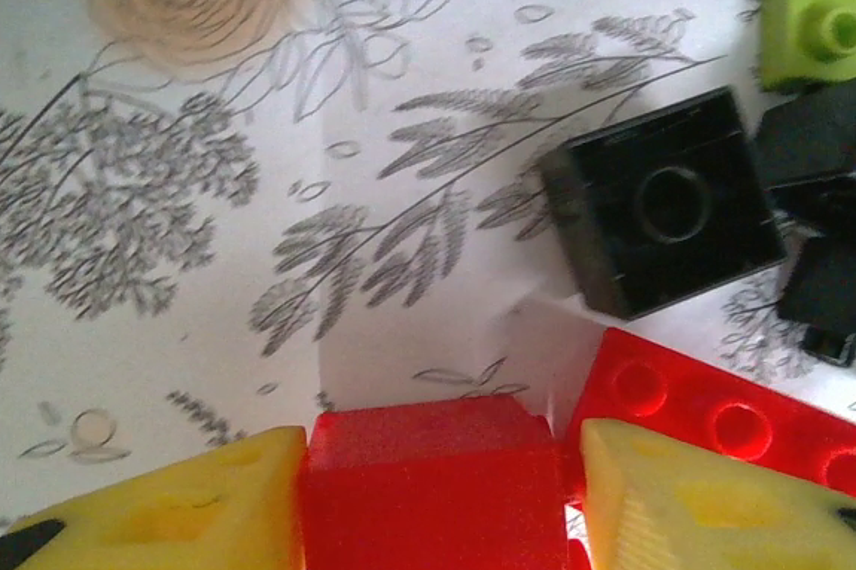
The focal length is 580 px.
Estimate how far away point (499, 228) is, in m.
0.117
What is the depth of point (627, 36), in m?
0.120
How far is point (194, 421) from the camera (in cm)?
11.2
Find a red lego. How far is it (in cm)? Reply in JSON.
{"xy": [432, 500], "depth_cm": 8.1}
